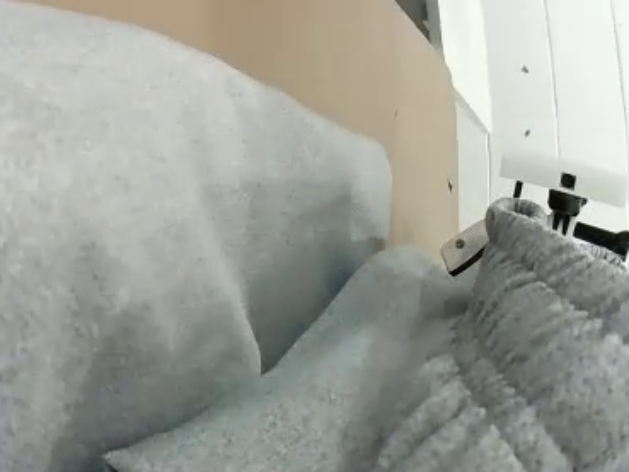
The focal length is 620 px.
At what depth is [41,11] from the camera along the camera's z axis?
5.01 inches

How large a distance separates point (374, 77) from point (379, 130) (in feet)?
0.114

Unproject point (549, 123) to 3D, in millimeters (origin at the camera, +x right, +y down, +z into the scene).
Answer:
(611, -301, 1509)

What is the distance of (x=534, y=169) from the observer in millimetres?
332

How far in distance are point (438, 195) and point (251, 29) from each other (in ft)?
1.281

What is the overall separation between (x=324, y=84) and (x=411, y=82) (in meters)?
0.212

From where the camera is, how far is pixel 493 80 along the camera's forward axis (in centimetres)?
154.2

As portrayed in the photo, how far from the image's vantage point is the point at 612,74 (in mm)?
1445

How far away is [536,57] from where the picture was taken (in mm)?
1501

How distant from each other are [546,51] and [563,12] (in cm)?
12.2

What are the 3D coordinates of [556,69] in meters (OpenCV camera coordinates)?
(0.632, -0.445, 1.490)

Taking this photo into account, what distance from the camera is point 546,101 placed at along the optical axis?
150.6 cm

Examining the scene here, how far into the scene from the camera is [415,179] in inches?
19.35

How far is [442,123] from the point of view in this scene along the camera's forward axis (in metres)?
0.630

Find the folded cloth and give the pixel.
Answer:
(33,280)

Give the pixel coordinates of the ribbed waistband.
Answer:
[577, 433]
